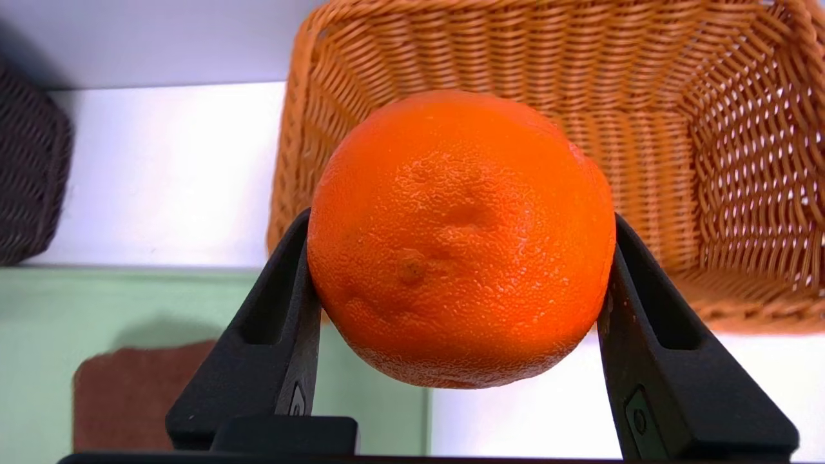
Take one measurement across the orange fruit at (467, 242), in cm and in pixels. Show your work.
Physical span: about 6.6 cm
Endpoints: (309, 219), (611, 263)
Span in pixels = sqrt((611 - 309)^2 + (263 - 219)^2) = 305 px
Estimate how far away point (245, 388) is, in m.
0.070
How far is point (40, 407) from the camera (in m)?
0.307
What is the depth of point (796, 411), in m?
0.256
